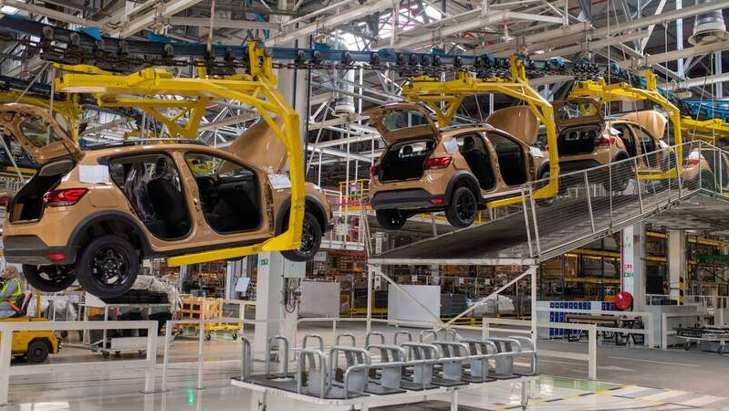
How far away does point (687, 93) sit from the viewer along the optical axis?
51.2 ft

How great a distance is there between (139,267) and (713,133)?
12.6m

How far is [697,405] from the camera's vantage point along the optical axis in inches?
351

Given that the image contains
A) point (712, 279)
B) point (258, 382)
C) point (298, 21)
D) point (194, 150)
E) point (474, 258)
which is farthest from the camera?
point (712, 279)

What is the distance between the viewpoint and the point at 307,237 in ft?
27.7

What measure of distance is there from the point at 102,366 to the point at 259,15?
7.41m

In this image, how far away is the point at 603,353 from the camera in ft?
49.9

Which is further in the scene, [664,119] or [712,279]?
[712,279]

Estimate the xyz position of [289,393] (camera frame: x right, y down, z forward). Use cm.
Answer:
(-61, 154, 553)

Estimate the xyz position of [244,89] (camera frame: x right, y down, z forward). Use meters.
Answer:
(-1.39, -1.33, 7.77)

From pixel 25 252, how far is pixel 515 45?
9793mm

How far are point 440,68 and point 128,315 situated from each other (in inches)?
294

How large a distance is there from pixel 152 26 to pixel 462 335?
11.9 m

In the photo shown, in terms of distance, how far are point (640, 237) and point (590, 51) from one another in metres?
7.16

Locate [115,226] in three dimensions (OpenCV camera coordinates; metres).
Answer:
(-2.47, 0.21, 6.69)

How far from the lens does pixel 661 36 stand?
21272 millimetres

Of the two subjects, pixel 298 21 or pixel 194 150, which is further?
pixel 298 21

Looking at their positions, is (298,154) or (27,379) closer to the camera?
(298,154)

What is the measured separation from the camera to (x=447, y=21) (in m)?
11.4

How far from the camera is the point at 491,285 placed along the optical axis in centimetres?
2683

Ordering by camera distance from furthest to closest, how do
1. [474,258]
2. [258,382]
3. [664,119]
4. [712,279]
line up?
[712,279] → [664,119] → [474,258] → [258,382]

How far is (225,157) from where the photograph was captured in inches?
293

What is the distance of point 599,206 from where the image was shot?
35.1ft
